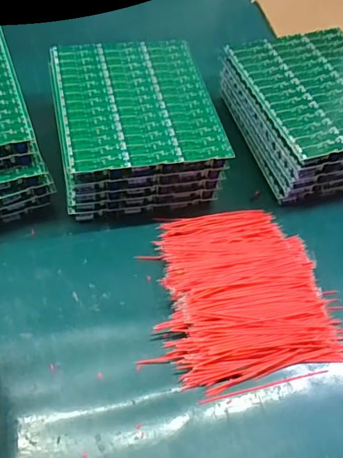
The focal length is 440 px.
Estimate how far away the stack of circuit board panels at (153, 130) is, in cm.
38.4
